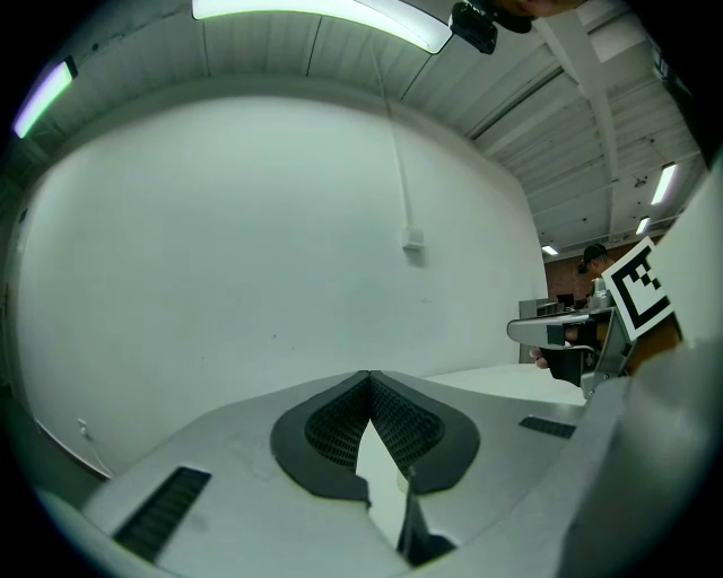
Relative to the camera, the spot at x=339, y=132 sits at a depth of 64.8 cm.
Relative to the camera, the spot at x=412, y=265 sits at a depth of 67.2 cm.
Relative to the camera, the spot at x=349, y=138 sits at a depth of 66.1 cm.
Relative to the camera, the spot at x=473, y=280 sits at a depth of 79.5 cm.
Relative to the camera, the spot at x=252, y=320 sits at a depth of 46.1 cm.
